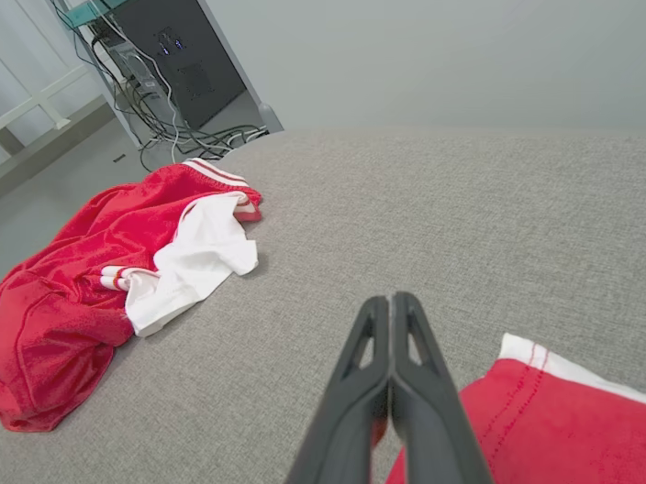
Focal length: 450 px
which one is more distant the point at (603, 93) or the point at (20, 286)

The point at (603, 93).

Let me check the distance from the point at (155, 227) to the point at (490, 356). Use centimetres.

~29.2 cm.

Tell me the distance from the viewpoint to the point at (483, 354). Use centimetres.

~19.2 cm.

